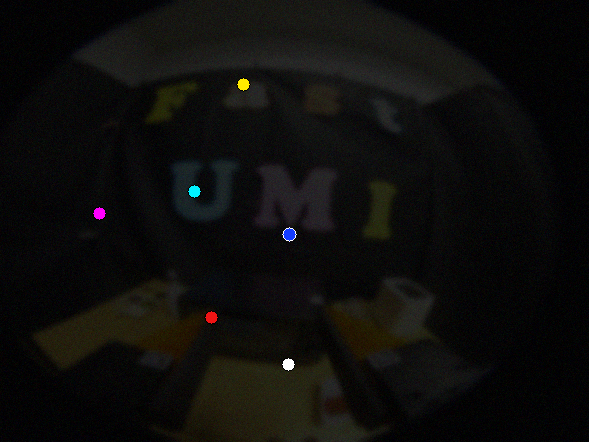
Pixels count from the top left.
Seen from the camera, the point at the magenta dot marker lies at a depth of 68 cm.
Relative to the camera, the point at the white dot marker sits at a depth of 36 cm.
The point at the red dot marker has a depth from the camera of 12 cm.
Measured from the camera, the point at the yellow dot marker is 80 cm away.
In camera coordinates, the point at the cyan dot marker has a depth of 80 cm.
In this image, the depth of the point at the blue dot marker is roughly 85 cm.
